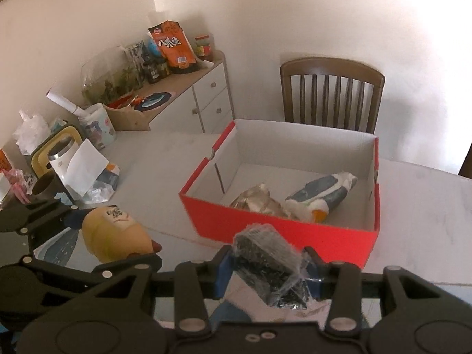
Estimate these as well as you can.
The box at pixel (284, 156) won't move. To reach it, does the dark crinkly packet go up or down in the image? Up
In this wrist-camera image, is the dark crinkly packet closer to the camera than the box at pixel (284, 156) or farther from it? Closer
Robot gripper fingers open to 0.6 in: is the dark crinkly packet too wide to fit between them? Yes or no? Yes
